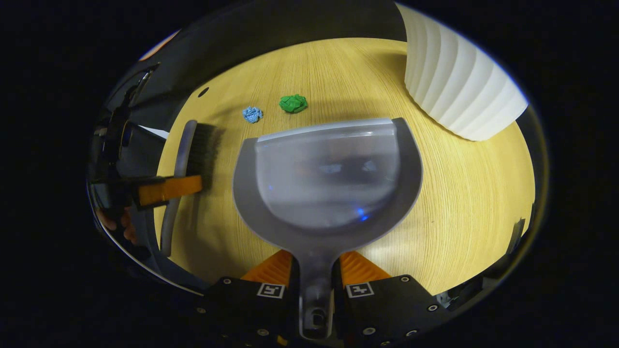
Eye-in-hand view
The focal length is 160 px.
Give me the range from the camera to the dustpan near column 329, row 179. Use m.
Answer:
approx. 0.168 meters
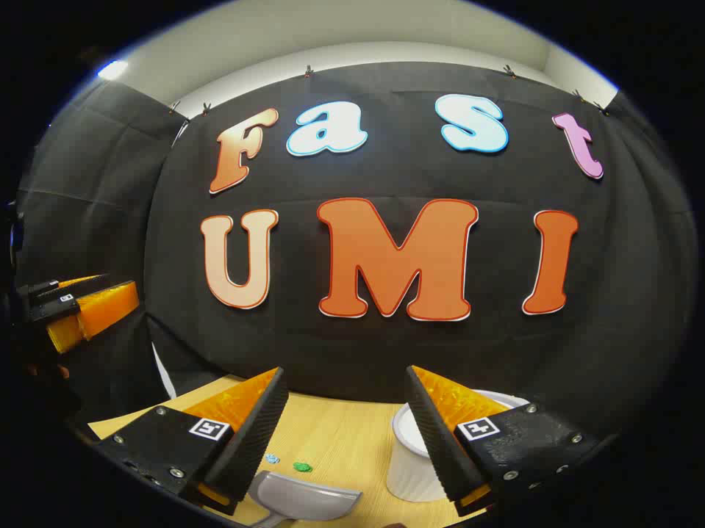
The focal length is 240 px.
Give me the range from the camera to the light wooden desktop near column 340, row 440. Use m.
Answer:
approx. 0.457 meters
